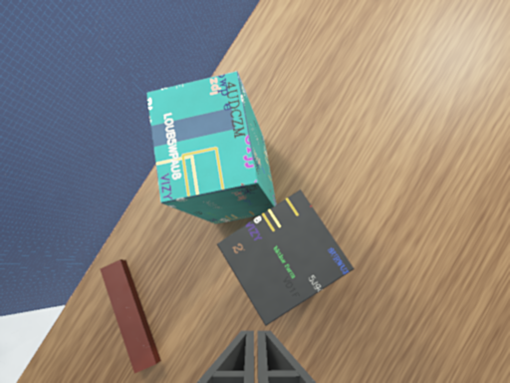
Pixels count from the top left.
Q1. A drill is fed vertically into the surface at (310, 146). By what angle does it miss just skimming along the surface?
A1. 90 deg

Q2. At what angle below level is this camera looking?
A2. 77 deg

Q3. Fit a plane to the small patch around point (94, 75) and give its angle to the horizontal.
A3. 90 deg

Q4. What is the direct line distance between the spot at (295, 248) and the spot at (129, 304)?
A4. 28.1 centimeters

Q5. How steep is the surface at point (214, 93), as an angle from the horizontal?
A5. 0 deg

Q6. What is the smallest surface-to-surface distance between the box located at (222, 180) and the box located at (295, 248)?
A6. 2.7 centimeters

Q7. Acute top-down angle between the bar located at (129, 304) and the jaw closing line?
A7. 67 deg

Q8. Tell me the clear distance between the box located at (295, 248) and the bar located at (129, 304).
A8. 15.1 centimeters

